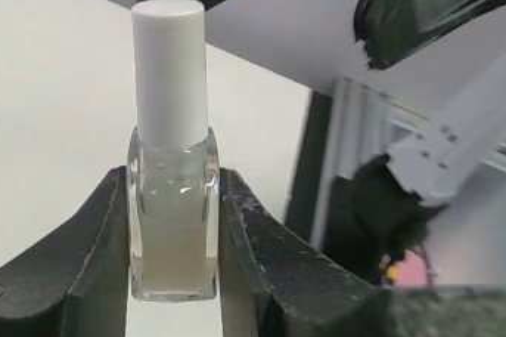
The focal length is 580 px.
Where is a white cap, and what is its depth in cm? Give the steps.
Location: (167, 24)
Edge pixels: (136, 74), (206, 72)
Span in pixels = sqrt((206 - 136)^2 + (74 - 72)^2) = 70 px
True span: about 1.5 cm
Depth = focal length * true span / span in pixels = 580 * 1.5 / 70 = 12.4 cm
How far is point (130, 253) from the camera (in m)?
0.129
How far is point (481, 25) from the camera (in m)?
0.770
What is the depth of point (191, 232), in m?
0.127
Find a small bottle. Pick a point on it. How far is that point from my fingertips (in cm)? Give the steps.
Where the fingertips would meet: pixel (175, 182), depth: about 14.9 cm
Small bottle: pixel (173, 176), depth: about 12.4 cm
Ahead = object depth - fingertip depth = 12.4 - 14.9 = -2.5 cm
Right of the fingertips: about 0.0 cm
Down from the fingertips: about -0.4 cm
Straight-line distance = sqrt(ahead^2 + right^2 + down^2) = sqrt((-2.5)^2 + 0.0^2 + (-0.4)^2) = 2.5 cm
